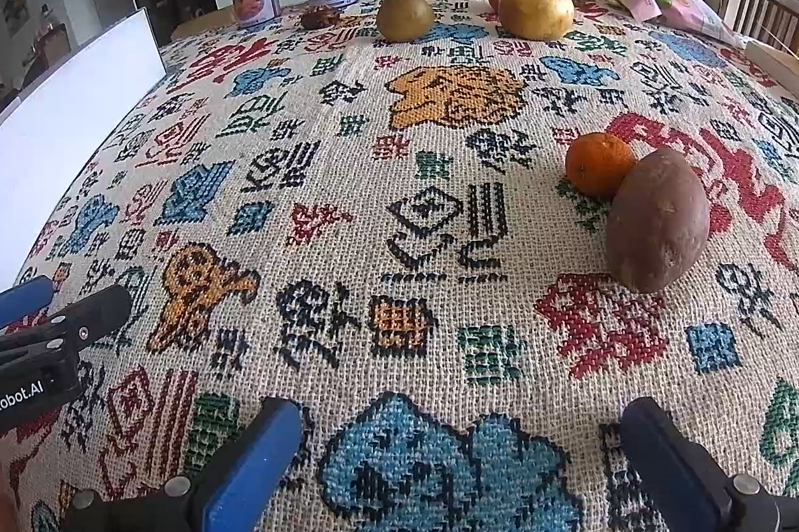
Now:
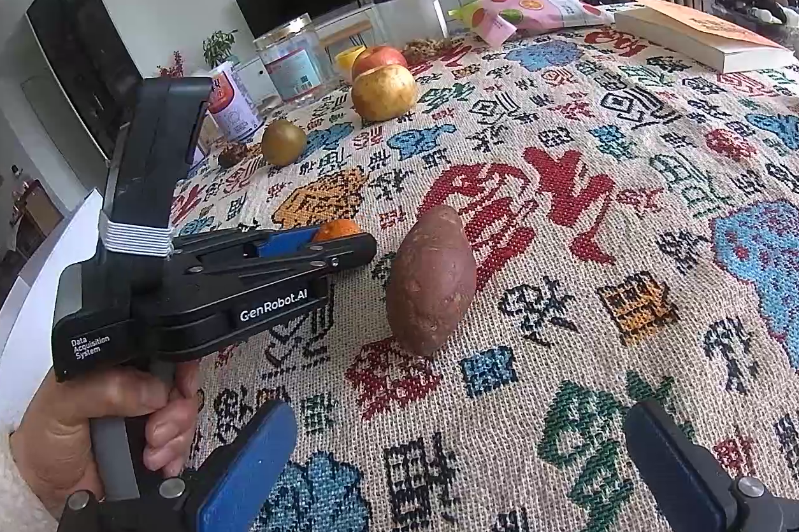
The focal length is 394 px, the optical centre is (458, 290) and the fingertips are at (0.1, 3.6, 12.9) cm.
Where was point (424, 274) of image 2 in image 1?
[679, 198]
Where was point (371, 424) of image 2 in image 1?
[583, 385]
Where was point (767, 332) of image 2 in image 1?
out of view
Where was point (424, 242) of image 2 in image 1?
[677, 167]
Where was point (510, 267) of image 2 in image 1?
[718, 241]
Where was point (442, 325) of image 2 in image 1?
[679, 268]
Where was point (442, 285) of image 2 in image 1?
[695, 219]
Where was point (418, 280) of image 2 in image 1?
[674, 202]
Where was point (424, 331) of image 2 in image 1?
[663, 261]
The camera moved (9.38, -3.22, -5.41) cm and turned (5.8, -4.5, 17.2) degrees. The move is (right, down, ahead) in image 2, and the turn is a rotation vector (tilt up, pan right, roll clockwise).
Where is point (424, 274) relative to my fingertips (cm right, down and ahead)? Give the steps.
Same point in image 1: (679, 198)
Lens distortion: too large to triangulate
Estimated depth ≈ 16.5 cm
Right of the camera = (x - centre x) × depth / focal length = (424 - 458) × 16.5 / 394 = -1.4 cm
Down from the camera = (y - centre y) × depth / focal length = (274 - 290) × 16.5 / 394 = -0.7 cm
Offset = (right, down, depth) - fingertips = (-1.4, -0.7, 16.5) - (0.1, 3.6, 12.9) = (-1.5, -4.3, 3.6) cm
If I closed now, would that point be between the fingertips? no
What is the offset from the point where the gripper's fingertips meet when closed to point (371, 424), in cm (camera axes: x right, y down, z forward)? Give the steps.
Same point in image 1: (583, 385)
Lens distortion: small
Without the rotation = (583, 385) rotated by (-5.8, 4.5, -17.2) degrees = (652, 383)
Disparity in x = 652 - 371 = 281 px
Pixels from centre = 652 - 458 = 194 px
Depth = (focal length × move right - pixels from centre × move ahead) / disparity = (394 × 9.38 - 194 × (-5.41)) / 281 = (3695.72 - (-1049.54)) / 281 = 4745.26 / 281 = 16.9 cm
Right of the camera ≈ -4.0 cm
Down from the camera ≈ 6.1 cm
Offset = (right, down, depth) - fingertips = (-4.0, 6.1, 16.9) - (0.1, 3.6, 12.9) = (-4.1, 2.5, 4.0) cm
If I closed now, would that point be between the fingertips? no
